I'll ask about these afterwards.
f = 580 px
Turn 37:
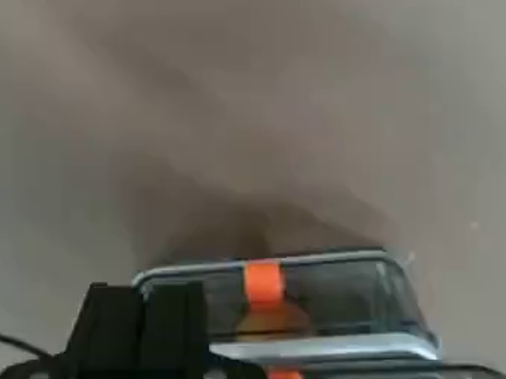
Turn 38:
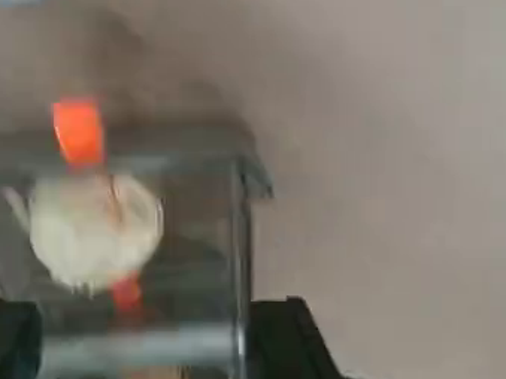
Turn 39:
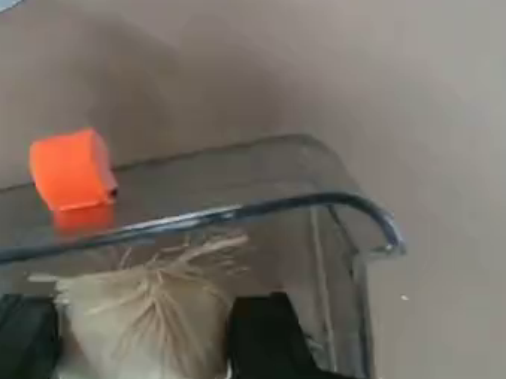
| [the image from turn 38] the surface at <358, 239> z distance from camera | 337 mm |
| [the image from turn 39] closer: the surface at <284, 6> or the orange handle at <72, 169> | the orange handle at <72, 169> |
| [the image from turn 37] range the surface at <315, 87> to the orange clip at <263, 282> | 85 mm |
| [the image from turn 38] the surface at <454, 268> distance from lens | 357 mm |
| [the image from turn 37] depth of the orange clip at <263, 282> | 251 mm |
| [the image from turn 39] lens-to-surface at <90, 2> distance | 181 mm |
